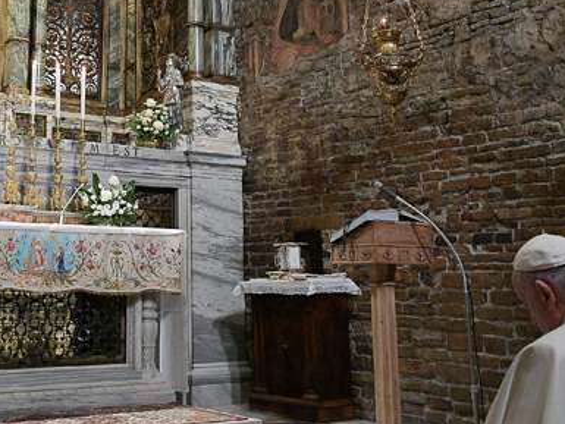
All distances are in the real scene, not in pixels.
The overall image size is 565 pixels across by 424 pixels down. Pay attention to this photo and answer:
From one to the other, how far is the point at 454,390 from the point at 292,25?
14.8 feet

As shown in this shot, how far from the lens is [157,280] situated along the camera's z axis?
654 cm

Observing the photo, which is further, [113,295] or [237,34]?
[237,34]

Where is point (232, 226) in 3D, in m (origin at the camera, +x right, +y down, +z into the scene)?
(-0.57, 0.17, 8.45)

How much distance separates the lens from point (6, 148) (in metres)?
7.28

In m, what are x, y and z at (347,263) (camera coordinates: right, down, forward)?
(0.41, 0.33, 4.70)

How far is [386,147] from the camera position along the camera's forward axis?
23.9ft

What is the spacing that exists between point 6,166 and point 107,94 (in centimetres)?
341

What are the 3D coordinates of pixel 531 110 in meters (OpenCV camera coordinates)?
(2.00, -0.81, 6.00)

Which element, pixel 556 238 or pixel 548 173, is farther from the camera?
pixel 548 173

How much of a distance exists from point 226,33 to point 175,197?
7.65ft

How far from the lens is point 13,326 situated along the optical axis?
6.20 metres

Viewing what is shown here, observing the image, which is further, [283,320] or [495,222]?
[283,320]

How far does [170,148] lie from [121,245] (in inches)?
90.2

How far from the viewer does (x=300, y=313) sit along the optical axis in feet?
23.7

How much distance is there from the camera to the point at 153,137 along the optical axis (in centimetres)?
836

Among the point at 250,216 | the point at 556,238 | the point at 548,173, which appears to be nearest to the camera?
the point at 556,238

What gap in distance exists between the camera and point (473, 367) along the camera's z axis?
5.64 meters

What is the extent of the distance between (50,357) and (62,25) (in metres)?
5.65

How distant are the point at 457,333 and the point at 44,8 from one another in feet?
23.3

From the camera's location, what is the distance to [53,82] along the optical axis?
9.99 meters

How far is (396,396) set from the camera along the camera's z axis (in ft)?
15.2

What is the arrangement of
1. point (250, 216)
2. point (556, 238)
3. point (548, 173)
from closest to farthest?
point (556, 238), point (548, 173), point (250, 216)
